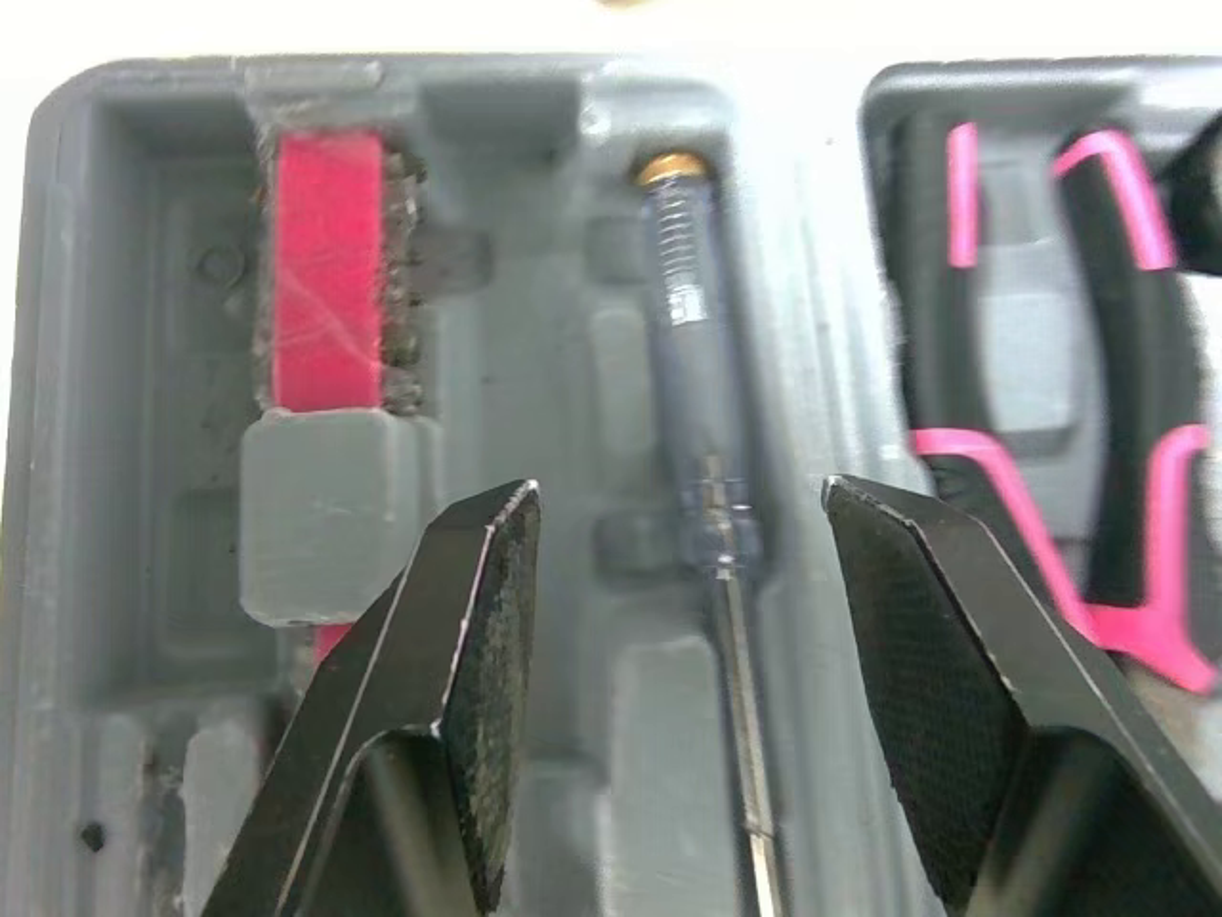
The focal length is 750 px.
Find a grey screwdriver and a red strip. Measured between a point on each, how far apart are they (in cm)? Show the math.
Grey screwdriver: pixel (690, 384), depth ≈ 12.6 cm
Red strip: pixel (327, 249), depth ≈ 12.4 cm
Offset in the image plane ≈ 6.4 cm
Depth offset = 12.6 − 12.4 = 0.2 cm
Straight-line distance = √(offset in the image plane² + depth offset²) = √(6.4² + 0.2²) = 6.4 cm
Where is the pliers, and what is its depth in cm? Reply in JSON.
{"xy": [1133, 402], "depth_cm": 12.5}
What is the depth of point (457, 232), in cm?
13.5
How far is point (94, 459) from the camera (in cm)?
11.8
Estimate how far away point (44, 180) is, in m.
0.119
